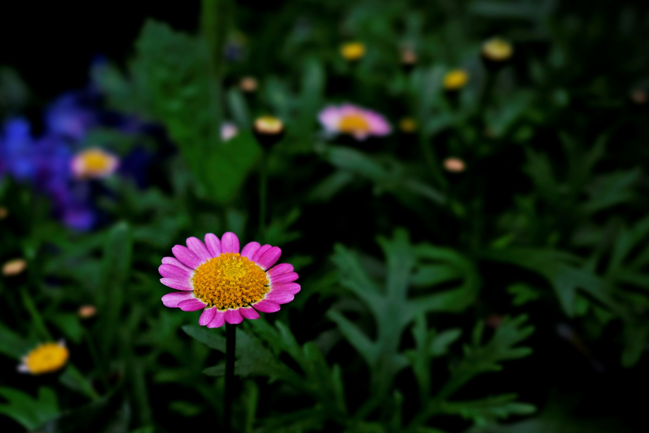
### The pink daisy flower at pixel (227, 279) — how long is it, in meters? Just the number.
0.035

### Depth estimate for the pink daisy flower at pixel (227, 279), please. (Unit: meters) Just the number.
0.174

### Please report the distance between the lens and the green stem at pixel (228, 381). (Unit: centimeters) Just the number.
18.4

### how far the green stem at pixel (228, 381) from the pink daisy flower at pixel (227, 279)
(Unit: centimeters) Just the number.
2.8

